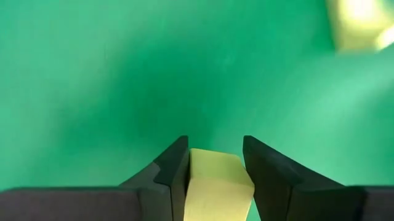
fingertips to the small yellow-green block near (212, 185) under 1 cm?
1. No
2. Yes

1

